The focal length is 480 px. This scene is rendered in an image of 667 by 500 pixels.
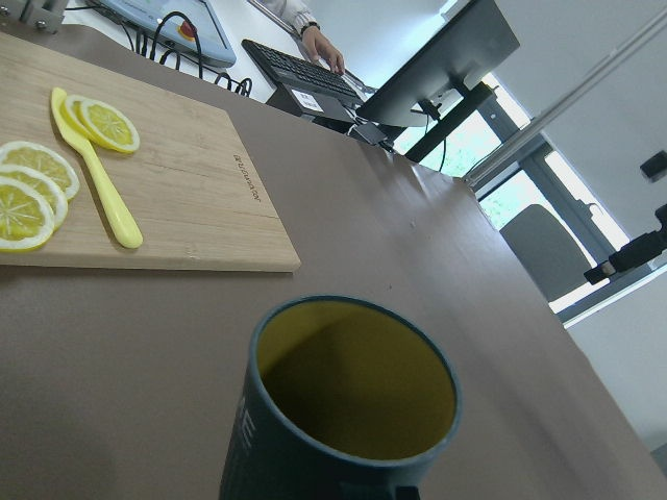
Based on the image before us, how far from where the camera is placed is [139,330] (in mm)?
359

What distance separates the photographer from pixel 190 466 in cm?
32.5

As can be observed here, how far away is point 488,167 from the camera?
138.1 centimetres

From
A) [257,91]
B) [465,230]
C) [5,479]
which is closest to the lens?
[5,479]

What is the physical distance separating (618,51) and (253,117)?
0.999 meters

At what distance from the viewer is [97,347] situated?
1.076 ft

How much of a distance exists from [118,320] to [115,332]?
1.1 centimetres

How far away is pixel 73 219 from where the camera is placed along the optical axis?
0.354m

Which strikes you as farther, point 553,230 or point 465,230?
point 553,230

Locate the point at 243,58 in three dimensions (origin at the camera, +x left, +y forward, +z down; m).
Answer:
(0.203, 1.089, -0.435)

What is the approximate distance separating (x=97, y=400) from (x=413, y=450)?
21.7 centimetres

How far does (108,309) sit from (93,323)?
1.7 centimetres

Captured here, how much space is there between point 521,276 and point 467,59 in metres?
0.557

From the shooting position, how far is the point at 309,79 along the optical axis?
122.6 cm

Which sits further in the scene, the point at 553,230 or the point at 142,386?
the point at 553,230

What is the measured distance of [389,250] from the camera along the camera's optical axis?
763mm

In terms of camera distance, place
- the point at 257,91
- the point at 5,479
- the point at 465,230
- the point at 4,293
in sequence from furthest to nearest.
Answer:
the point at 465,230 > the point at 257,91 > the point at 4,293 > the point at 5,479

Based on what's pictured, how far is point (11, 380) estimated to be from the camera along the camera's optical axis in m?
0.279

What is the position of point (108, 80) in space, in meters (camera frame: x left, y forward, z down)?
(0.226, 0.486, -0.173)

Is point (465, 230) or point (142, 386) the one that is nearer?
point (142, 386)

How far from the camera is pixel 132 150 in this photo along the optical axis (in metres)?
0.436

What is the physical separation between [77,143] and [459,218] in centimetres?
92.3

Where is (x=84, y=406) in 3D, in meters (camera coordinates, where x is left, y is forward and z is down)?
(0.154, 0.299, 0.096)
